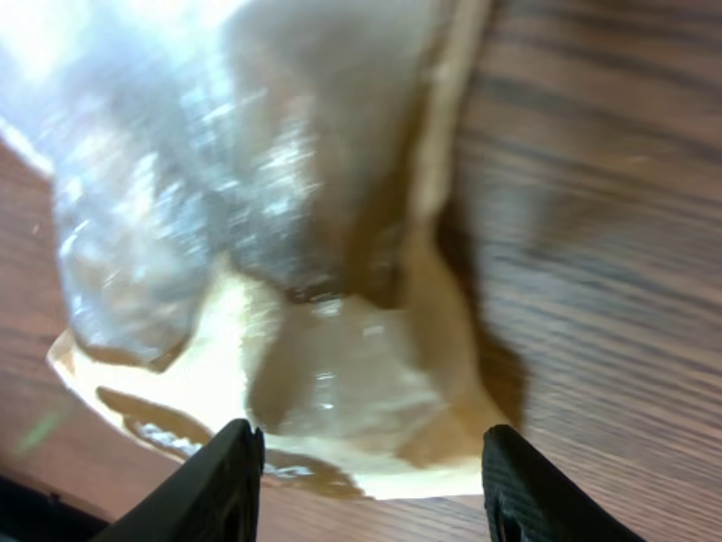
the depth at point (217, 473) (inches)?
2.9 inches.

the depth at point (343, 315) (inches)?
4.9 inches.

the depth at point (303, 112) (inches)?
4.1 inches.

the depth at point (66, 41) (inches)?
4.6 inches.

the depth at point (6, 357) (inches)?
9.4 inches.

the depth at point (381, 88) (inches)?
3.8 inches.

